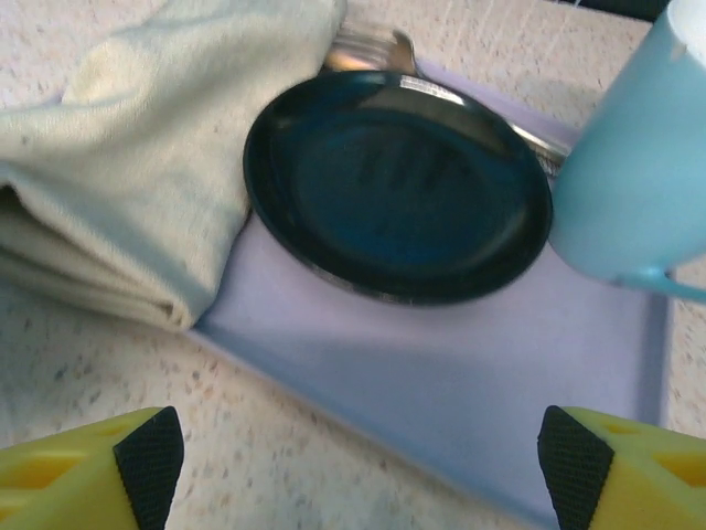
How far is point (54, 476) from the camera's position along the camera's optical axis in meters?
0.072

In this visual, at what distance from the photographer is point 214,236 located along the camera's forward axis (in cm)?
17.4

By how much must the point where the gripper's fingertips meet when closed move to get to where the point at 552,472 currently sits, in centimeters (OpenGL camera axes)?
(4.0, -0.8, 0.4)

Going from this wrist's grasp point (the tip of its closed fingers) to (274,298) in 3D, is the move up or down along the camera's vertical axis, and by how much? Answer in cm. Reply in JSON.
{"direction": "up", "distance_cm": 2.2}

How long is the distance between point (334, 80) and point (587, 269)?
0.162 metres

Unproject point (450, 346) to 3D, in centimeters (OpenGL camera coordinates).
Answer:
(4.0, -3.2, -18.2)

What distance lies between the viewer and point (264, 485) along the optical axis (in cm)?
14.8

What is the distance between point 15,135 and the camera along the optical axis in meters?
0.159

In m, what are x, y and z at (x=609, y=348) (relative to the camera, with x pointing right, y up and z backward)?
(0.115, -0.035, -0.192)

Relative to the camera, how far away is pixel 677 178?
162 mm

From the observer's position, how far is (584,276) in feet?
0.696

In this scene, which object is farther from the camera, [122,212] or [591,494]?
[122,212]

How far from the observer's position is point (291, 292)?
0.184m

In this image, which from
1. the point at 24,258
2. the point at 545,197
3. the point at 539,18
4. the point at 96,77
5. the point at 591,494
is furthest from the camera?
the point at 539,18

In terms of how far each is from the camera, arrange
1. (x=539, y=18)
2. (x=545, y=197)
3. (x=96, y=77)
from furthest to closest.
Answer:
(x=539, y=18)
(x=545, y=197)
(x=96, y=77)

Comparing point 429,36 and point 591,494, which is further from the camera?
point 429,36

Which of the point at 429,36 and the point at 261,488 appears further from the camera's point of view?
the point at 429,36

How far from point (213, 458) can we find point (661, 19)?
22.4cm

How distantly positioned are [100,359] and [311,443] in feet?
0.279

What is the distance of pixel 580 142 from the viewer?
0.656 feet

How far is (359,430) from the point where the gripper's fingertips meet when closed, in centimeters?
6.9

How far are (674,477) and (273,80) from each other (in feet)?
0.759

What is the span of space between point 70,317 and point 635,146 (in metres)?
0.233

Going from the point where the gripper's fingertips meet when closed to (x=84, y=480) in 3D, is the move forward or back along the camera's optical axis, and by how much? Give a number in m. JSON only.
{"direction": "back", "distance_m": 0.030}

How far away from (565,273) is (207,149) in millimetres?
182

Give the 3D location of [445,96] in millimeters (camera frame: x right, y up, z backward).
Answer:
(50, 96, -239)

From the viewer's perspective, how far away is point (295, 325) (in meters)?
0.176
